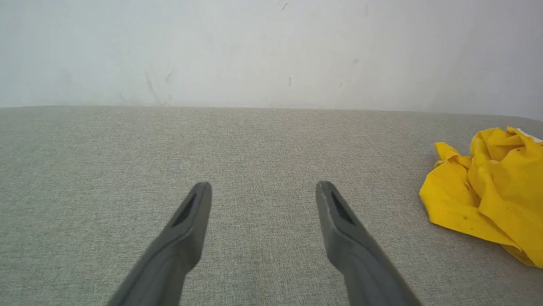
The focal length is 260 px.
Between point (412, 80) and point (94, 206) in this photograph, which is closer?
point (94, 206)

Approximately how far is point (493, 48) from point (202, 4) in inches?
23.14

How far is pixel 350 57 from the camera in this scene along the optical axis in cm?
51.2

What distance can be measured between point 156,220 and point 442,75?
0.616m

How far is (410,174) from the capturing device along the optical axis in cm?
28.5

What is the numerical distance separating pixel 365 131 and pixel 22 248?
365 mm

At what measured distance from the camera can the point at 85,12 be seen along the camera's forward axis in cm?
40.8

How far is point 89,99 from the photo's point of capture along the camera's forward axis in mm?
494

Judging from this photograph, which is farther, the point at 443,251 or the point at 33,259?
the point at 443,251

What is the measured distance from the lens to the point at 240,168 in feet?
0.875

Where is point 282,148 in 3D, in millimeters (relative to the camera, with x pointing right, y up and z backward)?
(12, 5, -302)

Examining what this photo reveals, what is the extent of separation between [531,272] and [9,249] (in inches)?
15.47

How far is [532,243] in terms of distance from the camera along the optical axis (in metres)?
0.192

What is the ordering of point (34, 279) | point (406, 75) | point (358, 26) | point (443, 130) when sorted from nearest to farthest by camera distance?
point (34, 279) < point (443, 130) < point (358, 26) < point (406, 75)

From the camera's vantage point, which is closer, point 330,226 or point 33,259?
point 330,226

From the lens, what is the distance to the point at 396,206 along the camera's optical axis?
0.798 feet

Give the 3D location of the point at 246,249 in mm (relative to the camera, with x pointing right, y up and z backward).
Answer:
(-19, -70, -194)

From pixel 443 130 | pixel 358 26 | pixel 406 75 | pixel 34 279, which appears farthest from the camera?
pixel 406 75

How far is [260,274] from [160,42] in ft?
1.392

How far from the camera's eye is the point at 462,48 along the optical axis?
0.530 metres

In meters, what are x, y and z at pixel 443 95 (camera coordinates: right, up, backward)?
(0.389, 0.130, -0.593)

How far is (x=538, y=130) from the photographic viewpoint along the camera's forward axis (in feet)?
1.509

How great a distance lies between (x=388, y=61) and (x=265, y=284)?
502 mm
